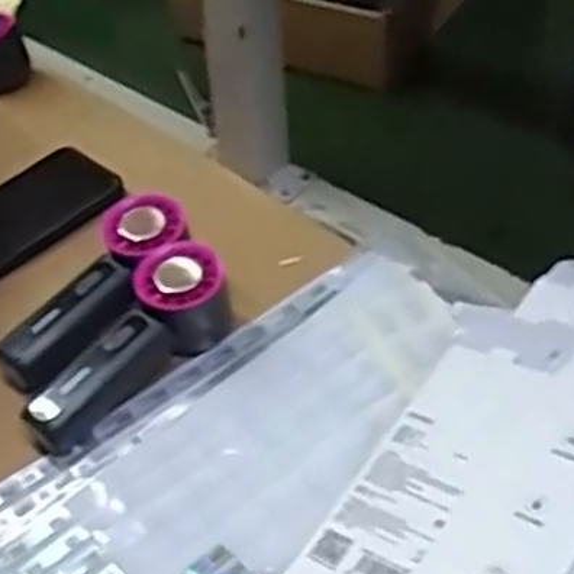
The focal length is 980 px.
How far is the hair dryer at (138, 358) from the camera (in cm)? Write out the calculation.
Edge pixels: (24, 422), (222, 269)
Physical span ≈ 15.7 cm
Span in pixels = √((222 − 24)² + (422 − 269)²) = 250 px
Depth = focal length × physical span / span in pixels = 980 × 15.7 / 250 = 61.5 cm
